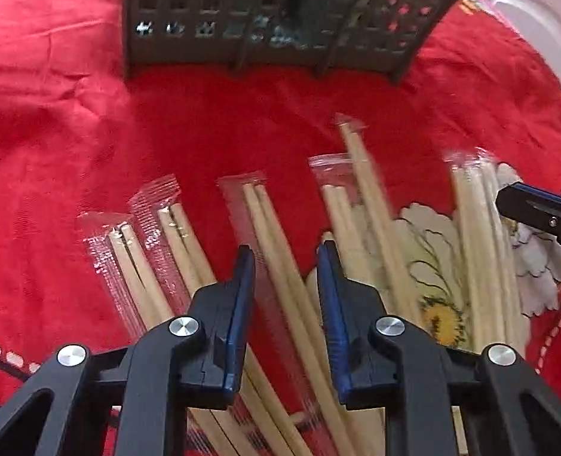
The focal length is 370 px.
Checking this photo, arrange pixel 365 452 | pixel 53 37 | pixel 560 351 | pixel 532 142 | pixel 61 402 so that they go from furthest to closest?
pixel 532 142
pixel 560 351
pixel 53 37
pixel 365 452
pixel 61 402

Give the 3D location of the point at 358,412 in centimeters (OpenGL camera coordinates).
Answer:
(2.9, -7.0, -12.4)

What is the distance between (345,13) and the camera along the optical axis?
16.1cm

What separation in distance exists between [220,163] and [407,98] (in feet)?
0.447

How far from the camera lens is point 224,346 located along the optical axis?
0.259 ft

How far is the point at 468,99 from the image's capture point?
22.9 centimetres

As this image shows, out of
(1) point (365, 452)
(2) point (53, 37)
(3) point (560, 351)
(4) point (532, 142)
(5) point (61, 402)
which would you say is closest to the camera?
(5) point (61, 402)

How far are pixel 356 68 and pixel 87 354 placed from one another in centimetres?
20.4

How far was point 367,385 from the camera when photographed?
0.223 feet

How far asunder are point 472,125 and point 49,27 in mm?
270

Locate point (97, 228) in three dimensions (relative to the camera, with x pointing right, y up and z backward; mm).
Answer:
(-66, -2, -122)

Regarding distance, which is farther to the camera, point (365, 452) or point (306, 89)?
point (306, 89)

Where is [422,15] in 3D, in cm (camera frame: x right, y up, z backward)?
(8.3, 11.9, -17.5)

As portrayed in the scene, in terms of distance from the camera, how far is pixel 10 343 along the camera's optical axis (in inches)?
3.70

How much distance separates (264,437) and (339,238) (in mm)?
83

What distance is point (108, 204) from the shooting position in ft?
0.416

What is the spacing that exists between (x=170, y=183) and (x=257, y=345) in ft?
0.225

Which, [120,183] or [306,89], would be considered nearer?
[120,183]

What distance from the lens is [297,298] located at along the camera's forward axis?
134mm

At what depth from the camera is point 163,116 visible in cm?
14.9

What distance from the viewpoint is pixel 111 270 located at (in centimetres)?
11.8

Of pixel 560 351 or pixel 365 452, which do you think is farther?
pixel 560 351

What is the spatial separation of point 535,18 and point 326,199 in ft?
1.798
